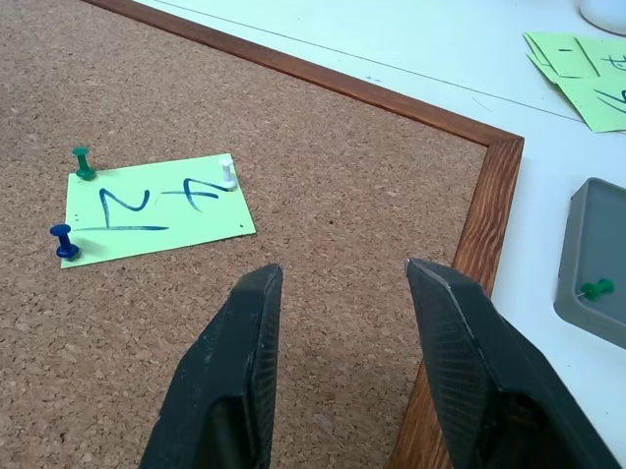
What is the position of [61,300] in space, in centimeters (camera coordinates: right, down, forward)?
(-9.2, 2.4, 14.1)

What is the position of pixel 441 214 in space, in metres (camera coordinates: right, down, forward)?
(0.061, -0.009, 0.185)

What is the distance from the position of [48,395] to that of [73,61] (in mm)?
197

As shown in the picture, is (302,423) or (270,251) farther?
(270,251)

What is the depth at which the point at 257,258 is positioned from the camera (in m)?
0.160

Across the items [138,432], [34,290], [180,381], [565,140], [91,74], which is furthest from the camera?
[565,140]

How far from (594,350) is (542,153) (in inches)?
5.03

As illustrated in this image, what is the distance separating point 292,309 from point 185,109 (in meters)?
0.131

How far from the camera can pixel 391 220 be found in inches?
7.09

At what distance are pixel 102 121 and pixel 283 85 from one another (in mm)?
103

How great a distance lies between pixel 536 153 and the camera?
242mm

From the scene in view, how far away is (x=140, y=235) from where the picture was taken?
0.161 meters

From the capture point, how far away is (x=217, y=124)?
20.7cm

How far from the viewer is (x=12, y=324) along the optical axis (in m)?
0.134

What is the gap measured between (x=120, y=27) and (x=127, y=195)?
15.5cm

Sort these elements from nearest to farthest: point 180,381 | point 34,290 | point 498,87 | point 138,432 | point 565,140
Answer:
point 180,381
point 138,432
point 34,290
point 565,140
point 498,87

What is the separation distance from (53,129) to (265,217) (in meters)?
0.120

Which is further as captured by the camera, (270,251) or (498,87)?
(498,87)

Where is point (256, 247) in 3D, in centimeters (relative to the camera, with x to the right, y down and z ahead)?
(-2.4, 0.5, 16.4)

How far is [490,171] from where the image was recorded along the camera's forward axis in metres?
0.204

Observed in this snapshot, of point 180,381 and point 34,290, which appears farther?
point 34,290

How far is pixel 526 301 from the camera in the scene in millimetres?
178

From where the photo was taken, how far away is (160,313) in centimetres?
14.2
